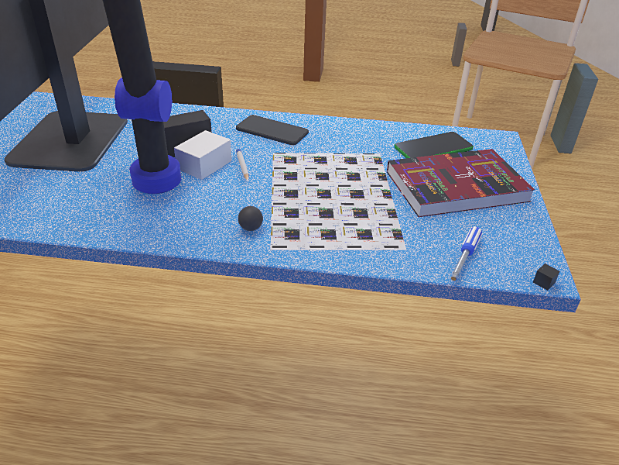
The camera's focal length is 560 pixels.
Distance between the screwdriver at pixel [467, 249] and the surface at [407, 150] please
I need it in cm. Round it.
~31 cm.

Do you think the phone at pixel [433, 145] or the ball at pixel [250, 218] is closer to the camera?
The ball.

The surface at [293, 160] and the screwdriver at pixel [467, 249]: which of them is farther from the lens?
The surface at [293, 160].

